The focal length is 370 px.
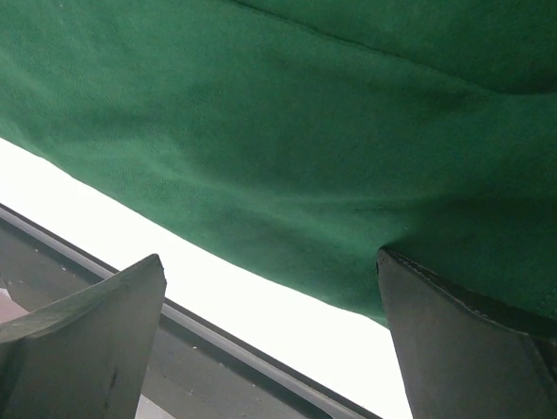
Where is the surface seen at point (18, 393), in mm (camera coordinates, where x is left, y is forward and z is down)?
(46, 63, 32)

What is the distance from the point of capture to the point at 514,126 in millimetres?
112

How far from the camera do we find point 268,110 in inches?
5.81

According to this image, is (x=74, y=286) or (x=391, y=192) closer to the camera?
(x=391, y=192)

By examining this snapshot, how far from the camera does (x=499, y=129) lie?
115mm

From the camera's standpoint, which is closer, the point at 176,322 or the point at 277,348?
the point at 277,348

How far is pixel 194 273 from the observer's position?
230 mm

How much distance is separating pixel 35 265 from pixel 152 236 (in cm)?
20.2

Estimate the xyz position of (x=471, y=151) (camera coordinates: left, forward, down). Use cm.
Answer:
(-6.3, 12.0, -1.9)

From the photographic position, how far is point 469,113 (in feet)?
0.385

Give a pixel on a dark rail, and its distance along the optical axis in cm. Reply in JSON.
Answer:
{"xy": [207, 380], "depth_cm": 28.3}

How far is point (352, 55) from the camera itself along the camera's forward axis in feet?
0.409

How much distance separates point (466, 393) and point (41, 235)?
35.3 cm

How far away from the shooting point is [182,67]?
15.8cm

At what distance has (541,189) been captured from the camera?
11.7 centimetres

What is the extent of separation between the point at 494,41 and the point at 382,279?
0.088 m

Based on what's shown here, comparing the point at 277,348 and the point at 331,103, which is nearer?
the point at 331,103

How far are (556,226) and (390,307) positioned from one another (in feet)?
0.197
